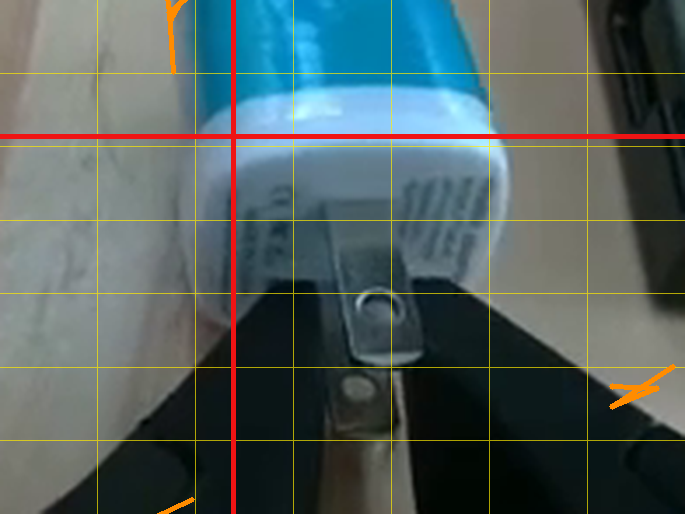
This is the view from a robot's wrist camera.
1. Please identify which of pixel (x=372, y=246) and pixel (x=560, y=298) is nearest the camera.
pixel (x=372, y=246)
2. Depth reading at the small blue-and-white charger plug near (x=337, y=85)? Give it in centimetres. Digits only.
10.2
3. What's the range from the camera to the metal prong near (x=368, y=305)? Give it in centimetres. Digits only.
9.8
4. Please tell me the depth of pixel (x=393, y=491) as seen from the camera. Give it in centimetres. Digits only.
11.1
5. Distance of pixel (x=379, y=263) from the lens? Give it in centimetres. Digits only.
10.0
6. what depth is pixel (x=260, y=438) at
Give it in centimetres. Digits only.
7.5
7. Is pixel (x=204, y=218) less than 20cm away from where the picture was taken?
yes
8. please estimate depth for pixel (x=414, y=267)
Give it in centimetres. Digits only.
11.2
